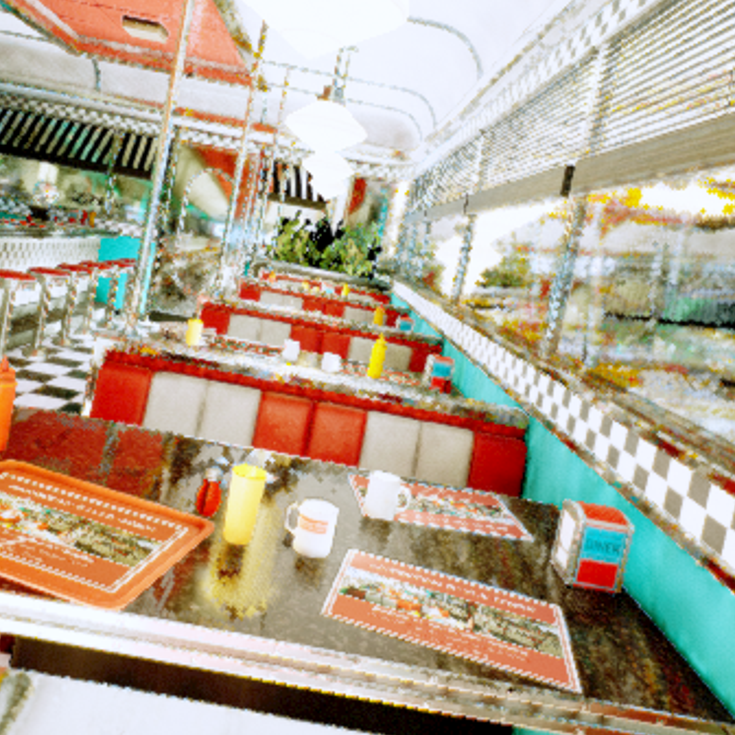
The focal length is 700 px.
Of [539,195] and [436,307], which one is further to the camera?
[436,307]

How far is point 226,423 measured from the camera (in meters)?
2.56

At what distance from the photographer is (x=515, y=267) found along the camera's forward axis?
3.40 m

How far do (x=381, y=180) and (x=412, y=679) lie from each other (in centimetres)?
846

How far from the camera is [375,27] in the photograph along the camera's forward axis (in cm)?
151

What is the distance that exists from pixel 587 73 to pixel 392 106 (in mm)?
4719

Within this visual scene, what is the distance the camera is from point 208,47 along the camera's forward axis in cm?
650

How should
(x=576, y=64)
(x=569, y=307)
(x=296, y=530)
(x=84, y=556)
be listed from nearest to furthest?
(x=84, y=556) < (x=296, y=530) < (x=569, y=307) < (x=576, y=64)

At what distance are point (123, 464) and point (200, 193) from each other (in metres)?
7.98

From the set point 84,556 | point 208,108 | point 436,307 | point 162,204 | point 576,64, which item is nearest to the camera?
point 84,556

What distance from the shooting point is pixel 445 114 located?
19.2ft

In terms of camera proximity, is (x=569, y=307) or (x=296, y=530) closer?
(x=296, y=530)

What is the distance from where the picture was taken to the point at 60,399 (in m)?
5.34

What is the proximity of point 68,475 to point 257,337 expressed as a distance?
2833 mm

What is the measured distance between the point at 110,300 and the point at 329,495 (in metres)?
7.20

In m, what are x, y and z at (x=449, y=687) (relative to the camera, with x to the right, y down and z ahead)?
(0.14, 0.53, 1.28)

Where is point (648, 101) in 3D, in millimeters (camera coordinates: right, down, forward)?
(887, -850, 2171)

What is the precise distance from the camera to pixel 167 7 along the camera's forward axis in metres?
5.41

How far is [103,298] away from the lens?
9411 millimetres

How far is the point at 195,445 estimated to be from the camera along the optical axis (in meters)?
2.15

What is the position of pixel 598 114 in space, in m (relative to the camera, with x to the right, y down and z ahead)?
(0.85, -0.94, 2.52)

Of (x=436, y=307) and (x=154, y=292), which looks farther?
(x=154, y=292)

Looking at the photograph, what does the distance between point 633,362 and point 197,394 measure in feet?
4.83
